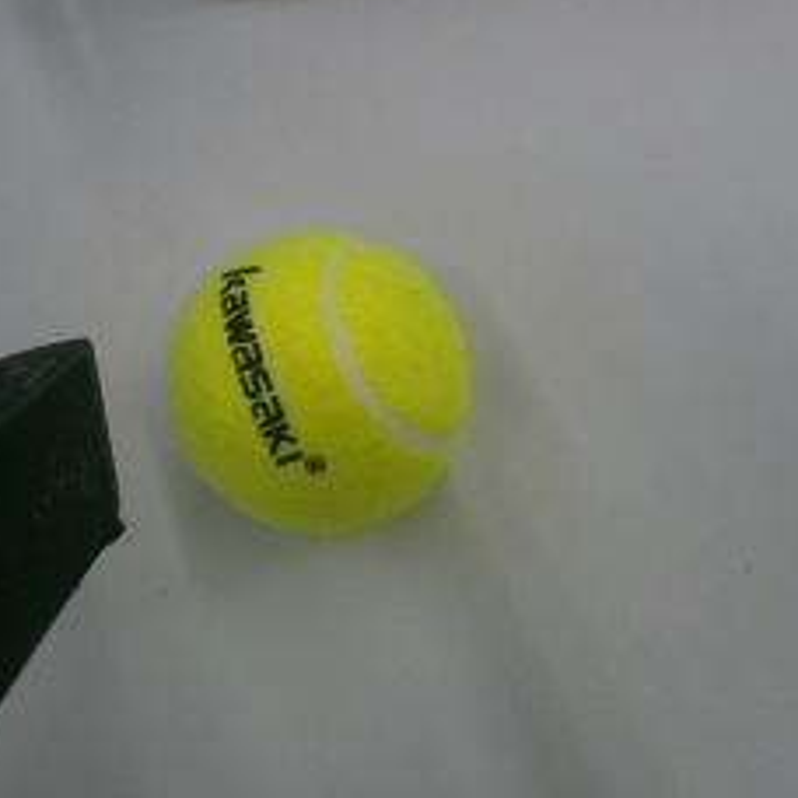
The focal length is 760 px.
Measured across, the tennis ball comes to 61 mm.
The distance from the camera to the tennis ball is 143 mm.
